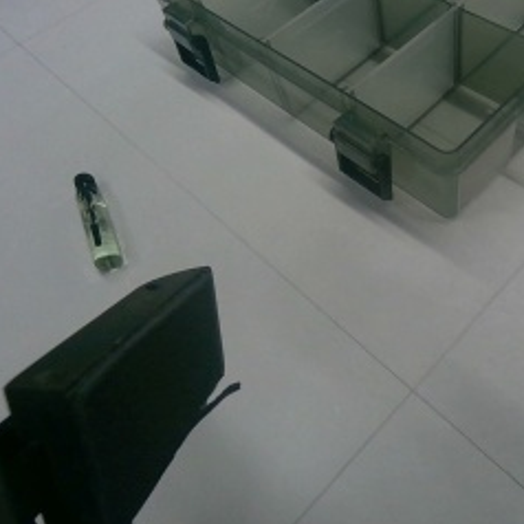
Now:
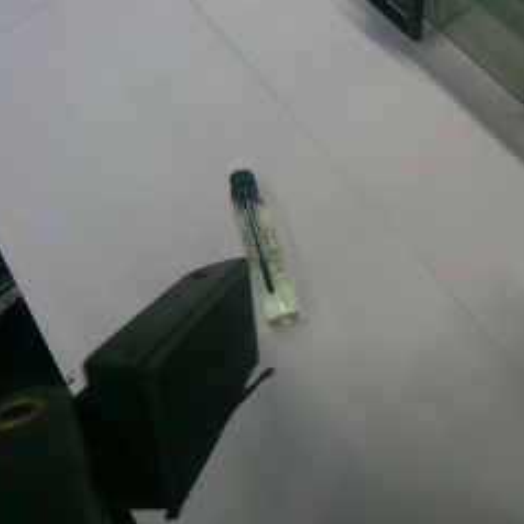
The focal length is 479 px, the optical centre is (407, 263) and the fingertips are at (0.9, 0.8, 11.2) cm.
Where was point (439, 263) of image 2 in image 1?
[226, 214]
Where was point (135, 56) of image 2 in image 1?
[10, 116]
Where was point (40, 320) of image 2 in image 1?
out of view
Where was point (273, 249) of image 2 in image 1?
[103, 219]
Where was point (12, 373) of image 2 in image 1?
out of view
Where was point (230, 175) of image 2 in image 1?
[74, 177]
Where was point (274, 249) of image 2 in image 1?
[103, 219]
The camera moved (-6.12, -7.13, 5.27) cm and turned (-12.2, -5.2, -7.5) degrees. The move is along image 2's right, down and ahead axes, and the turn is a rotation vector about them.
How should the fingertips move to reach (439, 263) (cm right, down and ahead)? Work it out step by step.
In image 1: (226, 214)
Lens distortion: small
With the camera's turn undone = (226, 214) rotated by (12.2, 5.2, 7.5) degrees = (281, 89)
Parallax in y = 89 - 263 = -174 px
Pixels from centre = 89 - 263 = -174 px
Depth = (focal length · move down - pixels from centre · move ahead) / parallax = (479 · (-7.13) - (-174) · 5.27) / (-174) = (-3415.27 - (-916.98)) / (-174) = -2498.29 / (-174) = 14.4 cm
Right of the camera = (x - centre x) · depth / focal length = (439 - 407) · 14.4 / 479 = 1.0 cm
Down from the camera = (y - centre y) · depth / focal length = (263 - 263) · 14.4 / 479 = 0.0 cm
From the fingertips = (right, down, depth) - fingertips = (1.0, 0.0, 14.4) - (0.9, 0.8, 11.2) = (0.1, -0.8, 3.2) cm
Between the fingers? no
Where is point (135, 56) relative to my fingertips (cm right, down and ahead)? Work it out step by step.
In image 1: (10, 116)
Lens distortion: small
With the camera's turn undone = (10, 116) rotated by (12.2, 5.2, 7.5) degrees = (72, -42)
Parallax in y = -42 - 56 = -98 px
Pixels from centre = -42 - 263 = -305 px
Depth = (focal length · move down - pixels from centre · move ahead) / parallax = (479 · (-7.13) - (-305) · 5.27) / (-98) = (-3415.27 - (-1607.35)) / (-98) = -1807.92 / (-98) = 18.4 cm
Right of the camera = (x - centre x) · depth / focal length = (135 - 407) · 18.4 / 479 = -10.4 cm
Down from the camera = (y - centre y) · depth / focal length = (56 - 263) · 18.4 / 479 = -8.0 cm
From the fingertips = (right, down, depth) - fingertips = (-10.4, -8.0, 18.4) - (0.9, 0.8, 11.2) = (-11.3, -8.8, 7.2) cm
Between the fingers? no
